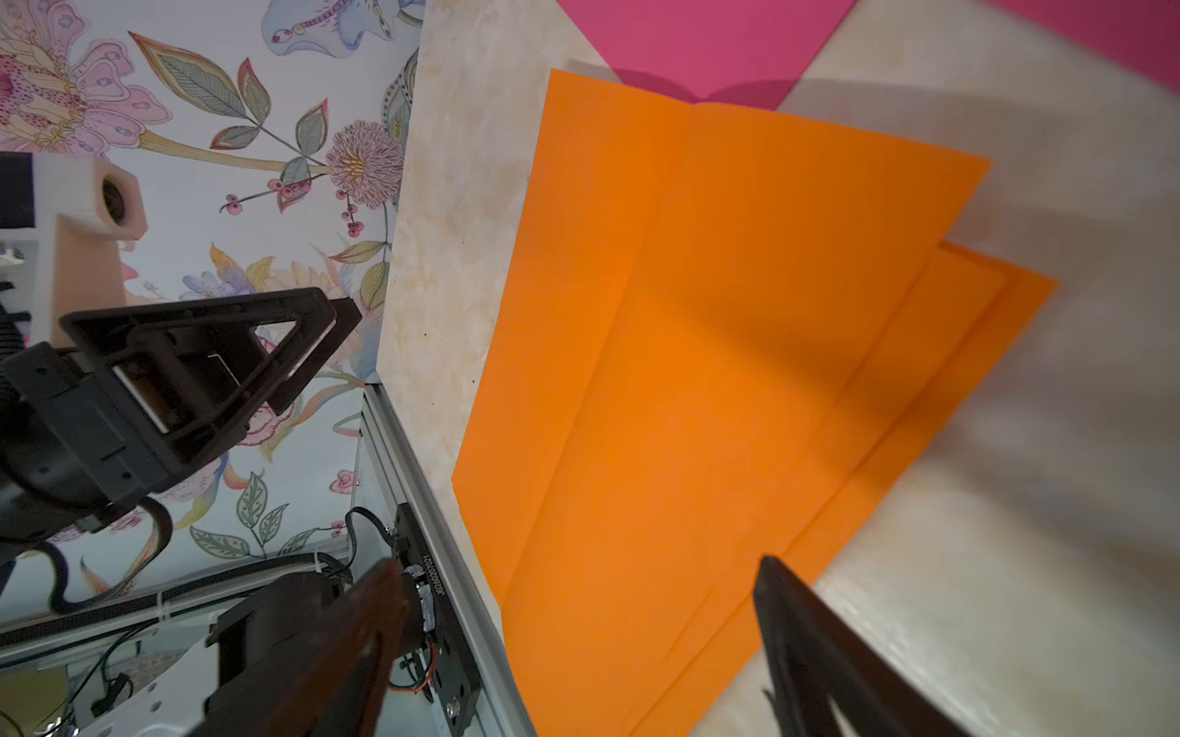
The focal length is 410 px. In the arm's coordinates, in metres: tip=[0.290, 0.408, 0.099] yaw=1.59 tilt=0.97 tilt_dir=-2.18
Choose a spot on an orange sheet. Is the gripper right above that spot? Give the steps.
Orange sheet: at (780, 265)
Spot straight below the gripper: (750, 515)
Gap right in the picture ≈ 0.013 m
Gap up in the picture ≈ 0.081 m
Picture right, in the arm's axes = (cos(yaw), sin(yaw)) = (cos(1.59), sin(1.59)) = (-0.019, 1.000)
Picture up, in the arm's axes = (-sin(yaw), cos(yaw)) = (-1.000, -0.019)
Move = gap right * picture right + gap up * picture up = 0.013 * (-0.019, 1.000) + 0.081 * (-1.000, -0.019) = (-0.081, 0.011) m
Goal = tip + move = (0.290, 0.408) + (-0.081, 0.011) = (0.209, 0.419) m
Length of the move = sqrt((-0.081)^2 + 0.011^2) = 0.082 m
Lined up (within 0.02 m)? 0.082 >= 0.02, so no
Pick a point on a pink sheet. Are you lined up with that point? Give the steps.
Pink sheet: at (690, 50)
Spot straight below the gripper: (750, 515)
Gap right in the picture ≈ -0.025 m
Gap up in the picture ≈ 0.174 m
Picture right, in the arm's axes = (cos(yaw), sin(yaw)) = (cos(1.59), sin(1.59)) = (-0.019, 1.000)
Picture up, in the arm's axes = (-sin(yaw), cos(yaw)) = (-1.000, -0.019)
Move = gap right * picture right + gap up * picture up = -0.025 * (-0.019, 1.000) + 0.174 * (-1.000, -0.019) = (-0.174, -0.028) m
Goal = tip + move = (0.290, 0.408) + (-0.174, -0.028) = (0.116, 0.380) m
Length of the move = sqrt((-0.174)^2 + (-0.028)^2) = 0.176 m
Lined up (within 0.02 m)? 0.176 >= 0.02, so no
